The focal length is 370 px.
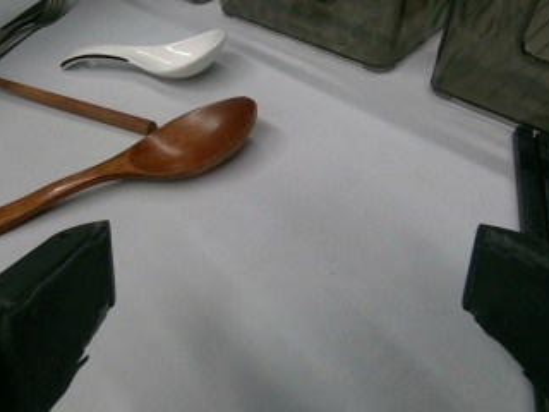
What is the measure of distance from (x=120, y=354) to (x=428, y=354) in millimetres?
102

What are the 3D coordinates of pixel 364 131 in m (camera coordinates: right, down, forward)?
(0.044, -0.037, 0.187)

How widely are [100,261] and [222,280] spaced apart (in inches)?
2.90

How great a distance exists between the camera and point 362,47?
0.691 feet

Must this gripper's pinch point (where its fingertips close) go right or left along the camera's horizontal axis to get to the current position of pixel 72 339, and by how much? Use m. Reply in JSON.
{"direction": "left", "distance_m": 0.038}

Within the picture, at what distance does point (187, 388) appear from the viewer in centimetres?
11.9

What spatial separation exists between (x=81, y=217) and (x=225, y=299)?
8.5 cm

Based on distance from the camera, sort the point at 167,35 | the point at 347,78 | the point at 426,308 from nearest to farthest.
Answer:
the point at 426,308
the point at 347,78
the point at 167,35

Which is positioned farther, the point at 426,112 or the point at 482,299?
the point at 426,112

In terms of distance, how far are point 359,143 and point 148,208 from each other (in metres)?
0.10

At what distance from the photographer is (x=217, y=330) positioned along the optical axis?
0.13 meters

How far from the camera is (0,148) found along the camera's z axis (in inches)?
8.31

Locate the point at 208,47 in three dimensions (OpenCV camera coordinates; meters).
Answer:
(-0.040, -0.095, 0.220)

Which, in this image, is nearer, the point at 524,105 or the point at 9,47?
the point at 524,105

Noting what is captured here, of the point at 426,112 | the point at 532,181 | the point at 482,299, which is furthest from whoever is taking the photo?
the point at 426,112

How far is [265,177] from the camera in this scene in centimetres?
17.4

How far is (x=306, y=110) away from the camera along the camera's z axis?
201 millimetres

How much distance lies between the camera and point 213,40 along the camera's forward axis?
0.22 meters

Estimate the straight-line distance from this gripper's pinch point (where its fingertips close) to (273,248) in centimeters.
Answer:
3.8

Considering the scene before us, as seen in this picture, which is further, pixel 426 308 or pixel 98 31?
pixel 98 31

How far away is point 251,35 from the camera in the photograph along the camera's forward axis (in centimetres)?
25.8

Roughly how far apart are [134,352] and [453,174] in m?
0.15

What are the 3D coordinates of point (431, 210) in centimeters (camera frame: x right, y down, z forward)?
(6.3, 0.2, 15.4)

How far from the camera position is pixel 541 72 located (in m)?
0.16

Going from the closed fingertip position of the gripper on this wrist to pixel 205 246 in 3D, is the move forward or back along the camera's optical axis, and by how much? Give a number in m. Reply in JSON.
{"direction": "forward", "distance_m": 0.041}

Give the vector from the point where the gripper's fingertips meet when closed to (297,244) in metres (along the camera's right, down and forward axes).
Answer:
(0.008, 0.009, 0.037)

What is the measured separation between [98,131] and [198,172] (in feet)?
0.27
